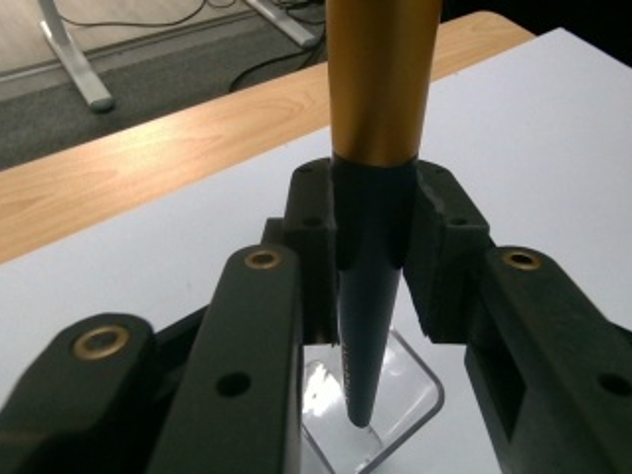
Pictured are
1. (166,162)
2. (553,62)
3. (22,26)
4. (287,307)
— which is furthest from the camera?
(22,26)

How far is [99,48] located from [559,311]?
1800 millimetres

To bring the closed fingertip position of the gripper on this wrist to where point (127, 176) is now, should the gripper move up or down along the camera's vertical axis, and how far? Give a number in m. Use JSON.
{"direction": "up", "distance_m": 0.040}

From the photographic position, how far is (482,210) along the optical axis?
0.999ft

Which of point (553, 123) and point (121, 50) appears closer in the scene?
point (553, 123)

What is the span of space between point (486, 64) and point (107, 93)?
122.9 cm

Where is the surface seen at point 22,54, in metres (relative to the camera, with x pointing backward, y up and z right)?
(-1.465, 0.601, -0.961)

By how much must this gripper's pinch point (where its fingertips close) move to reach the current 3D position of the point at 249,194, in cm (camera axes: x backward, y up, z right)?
(-19.0, 2.4, -5.6)

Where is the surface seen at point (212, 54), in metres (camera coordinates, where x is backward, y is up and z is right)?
(-1.593, 0.669, -0.377)

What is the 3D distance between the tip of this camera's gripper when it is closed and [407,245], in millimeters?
13

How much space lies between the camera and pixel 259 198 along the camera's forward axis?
0.295 meters

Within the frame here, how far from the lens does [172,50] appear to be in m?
1.581

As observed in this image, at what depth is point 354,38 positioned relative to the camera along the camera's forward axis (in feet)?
0.254

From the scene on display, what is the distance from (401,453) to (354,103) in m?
0.179

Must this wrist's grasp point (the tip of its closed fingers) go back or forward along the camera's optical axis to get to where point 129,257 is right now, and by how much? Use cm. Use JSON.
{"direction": "forward", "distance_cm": 15.2}

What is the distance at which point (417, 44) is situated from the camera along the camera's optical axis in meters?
0.078

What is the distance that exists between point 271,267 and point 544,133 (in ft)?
1.217

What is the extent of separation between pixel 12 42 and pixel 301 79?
155.1 centimetres

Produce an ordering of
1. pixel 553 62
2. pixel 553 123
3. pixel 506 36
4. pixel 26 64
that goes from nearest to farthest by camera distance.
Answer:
pixel 553 123 < pixel 553 62 < pixel 506 36 < pixel 26 64

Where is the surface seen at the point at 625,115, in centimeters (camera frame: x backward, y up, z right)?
(-39.4, 11.8, 30.0)

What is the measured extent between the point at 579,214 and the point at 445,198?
10.79 inches

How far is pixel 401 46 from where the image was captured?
77mm

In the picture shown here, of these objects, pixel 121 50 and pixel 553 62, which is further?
pixel 121 50

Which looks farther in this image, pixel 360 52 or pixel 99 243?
pixel 99 243

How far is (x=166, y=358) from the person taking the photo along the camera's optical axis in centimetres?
7.4

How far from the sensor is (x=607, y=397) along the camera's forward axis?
4.9 cm

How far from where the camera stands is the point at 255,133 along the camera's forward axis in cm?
36.8
